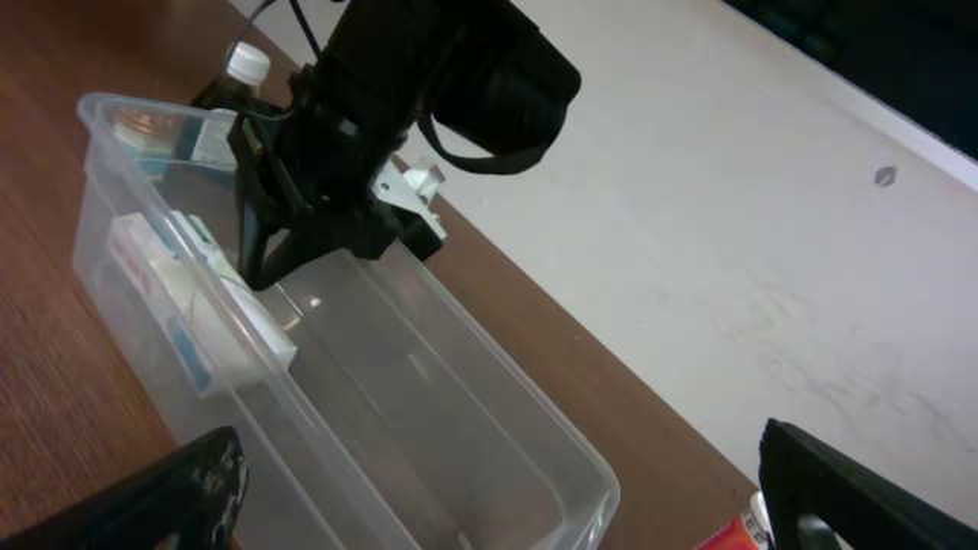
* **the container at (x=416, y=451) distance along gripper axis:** 0.169 meters.
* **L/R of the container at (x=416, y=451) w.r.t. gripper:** Left.
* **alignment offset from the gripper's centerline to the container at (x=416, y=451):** Left by 0.045 meters, down by 0.165 meters.
